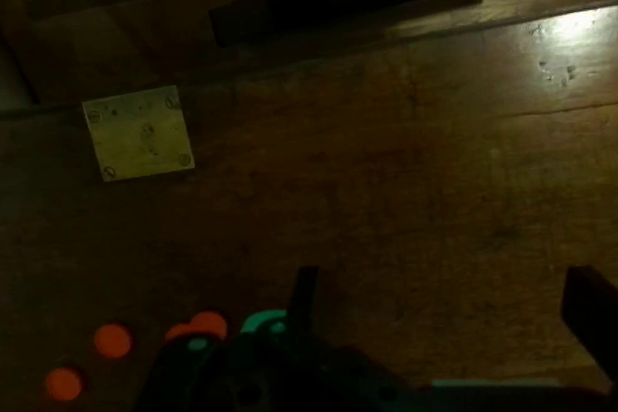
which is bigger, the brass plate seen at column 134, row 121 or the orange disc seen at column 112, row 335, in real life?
The brass plate
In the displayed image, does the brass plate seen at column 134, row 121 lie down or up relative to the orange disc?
Up
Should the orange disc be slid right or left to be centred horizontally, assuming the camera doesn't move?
Right
